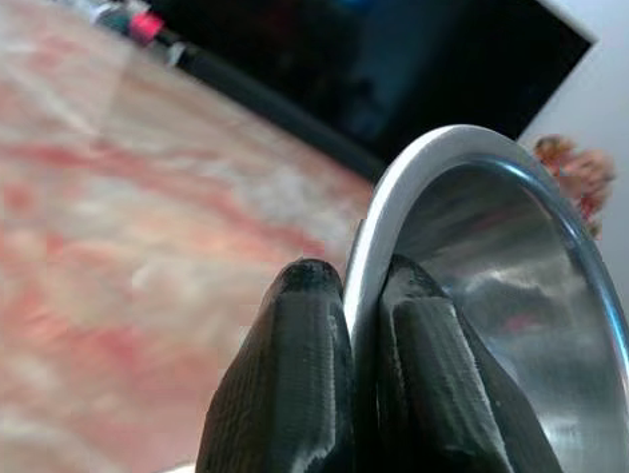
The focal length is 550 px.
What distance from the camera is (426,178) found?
10.7cm

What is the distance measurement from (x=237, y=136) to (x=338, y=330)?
669 millimetres

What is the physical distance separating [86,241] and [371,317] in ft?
0.96

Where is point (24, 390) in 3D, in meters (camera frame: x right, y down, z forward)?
(-0.121, 0.064, 0.224)

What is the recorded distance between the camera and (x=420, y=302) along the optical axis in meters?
0.07

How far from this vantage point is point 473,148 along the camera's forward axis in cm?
12.6

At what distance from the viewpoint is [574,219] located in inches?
6.29

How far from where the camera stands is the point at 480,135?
129 mm

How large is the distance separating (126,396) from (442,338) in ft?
0.72

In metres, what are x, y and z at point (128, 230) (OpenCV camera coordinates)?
(-0.127, -0.004, 0.371)

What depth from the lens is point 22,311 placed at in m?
0.26

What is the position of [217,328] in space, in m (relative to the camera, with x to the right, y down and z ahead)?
(-0.060, 0.056, 0.335)

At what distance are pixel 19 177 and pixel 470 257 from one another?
312 mm

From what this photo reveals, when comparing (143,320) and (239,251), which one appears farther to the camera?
(239,251)

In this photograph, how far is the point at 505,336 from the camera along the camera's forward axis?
0.541 ft

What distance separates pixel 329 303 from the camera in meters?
0.07

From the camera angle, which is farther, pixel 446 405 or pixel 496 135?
pixel 496 135

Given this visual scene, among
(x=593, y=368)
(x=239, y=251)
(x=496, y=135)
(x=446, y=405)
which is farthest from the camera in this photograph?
(x=239, y=251)

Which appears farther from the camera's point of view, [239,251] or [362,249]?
[239,251]

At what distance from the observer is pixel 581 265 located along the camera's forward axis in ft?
0.53

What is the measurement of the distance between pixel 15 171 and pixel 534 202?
32.9 centimetres

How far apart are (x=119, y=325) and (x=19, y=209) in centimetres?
10.4

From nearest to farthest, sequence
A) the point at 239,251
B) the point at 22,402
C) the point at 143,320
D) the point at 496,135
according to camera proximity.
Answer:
1. the point at 496,135
2. the point at 22,402
3. the point at 143,320
4. the point at 239,251
